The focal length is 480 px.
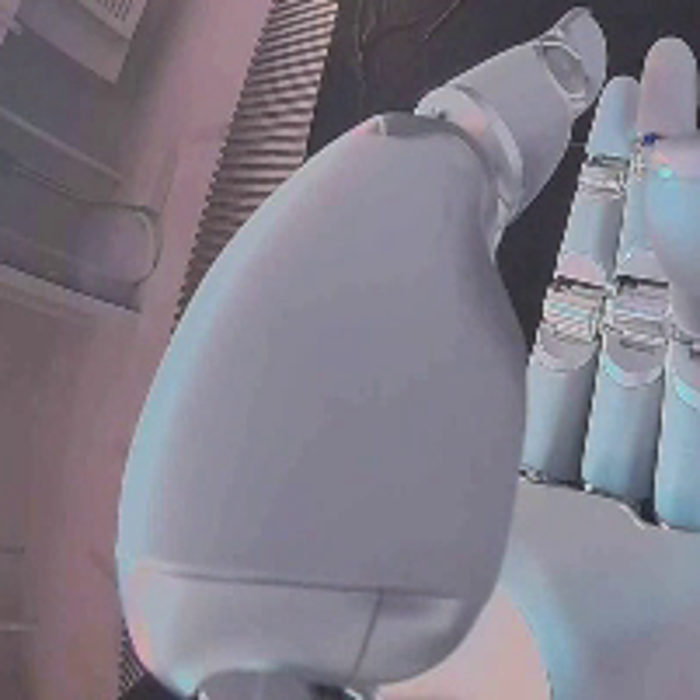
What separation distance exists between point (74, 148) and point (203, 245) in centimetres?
82.8

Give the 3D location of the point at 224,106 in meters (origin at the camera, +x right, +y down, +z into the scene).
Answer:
(-0.446, -0.622, 1.501)

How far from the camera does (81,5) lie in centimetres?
151.9

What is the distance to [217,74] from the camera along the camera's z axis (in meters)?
1.56

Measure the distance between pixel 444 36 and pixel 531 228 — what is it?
42.9cm

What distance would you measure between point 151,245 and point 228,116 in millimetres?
472

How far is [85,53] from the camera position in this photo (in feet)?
5.29

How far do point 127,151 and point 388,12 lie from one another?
128.5 cm

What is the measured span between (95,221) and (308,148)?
3.907 ft

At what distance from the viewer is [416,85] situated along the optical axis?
3.007 ft

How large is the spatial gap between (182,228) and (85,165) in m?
0.62

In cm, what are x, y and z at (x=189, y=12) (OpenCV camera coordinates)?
(-73.1, -105.8, 174.8)

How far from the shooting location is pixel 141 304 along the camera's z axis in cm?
164.9

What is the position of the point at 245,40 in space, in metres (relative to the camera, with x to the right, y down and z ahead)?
(-0.403, -0.823, 1.500)

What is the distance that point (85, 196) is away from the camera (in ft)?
5.92

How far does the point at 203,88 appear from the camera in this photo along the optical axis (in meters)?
1.60

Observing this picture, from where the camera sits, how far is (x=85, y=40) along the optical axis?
1.59 metres

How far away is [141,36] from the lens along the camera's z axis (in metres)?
1.77
